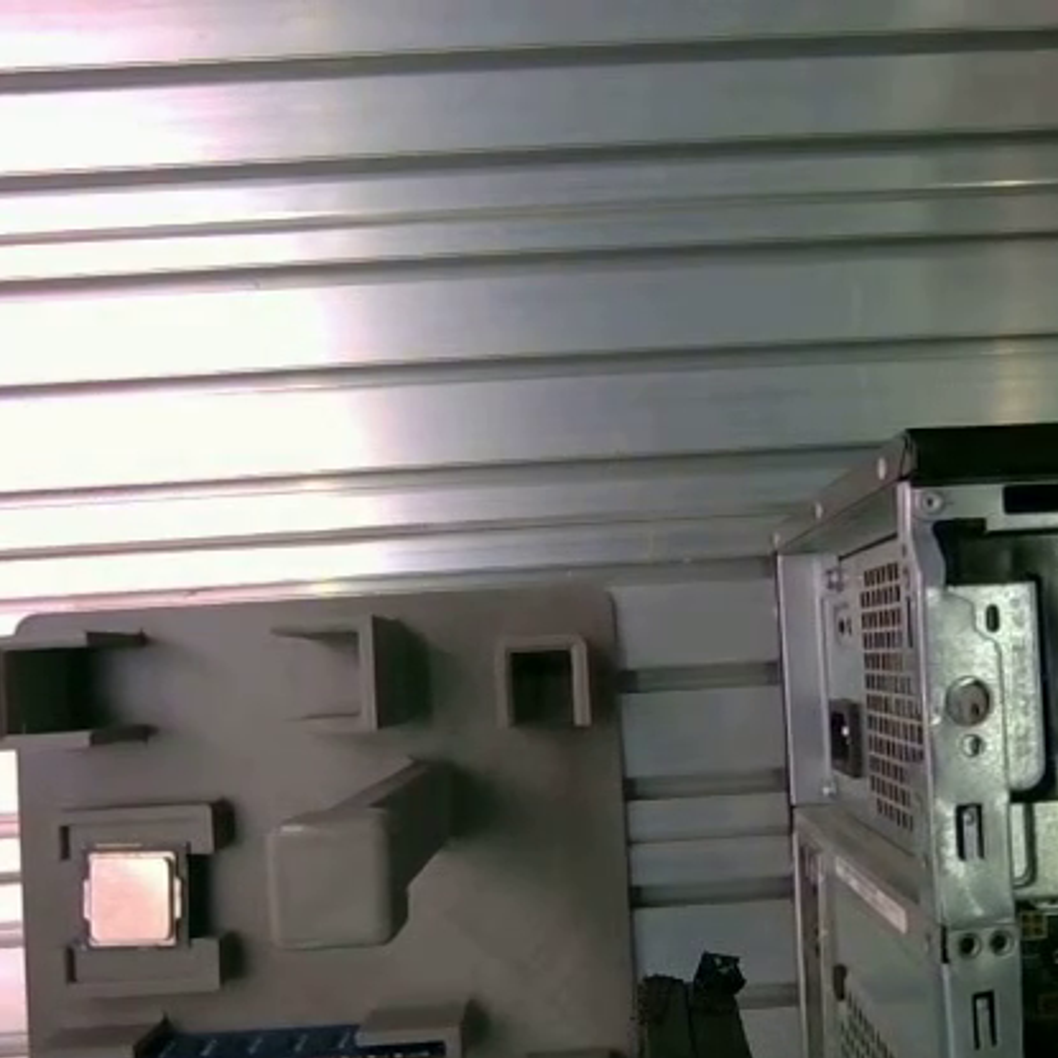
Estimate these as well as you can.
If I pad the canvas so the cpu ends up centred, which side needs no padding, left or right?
right
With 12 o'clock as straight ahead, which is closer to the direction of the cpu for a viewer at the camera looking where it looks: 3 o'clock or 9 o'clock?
9 o'clock
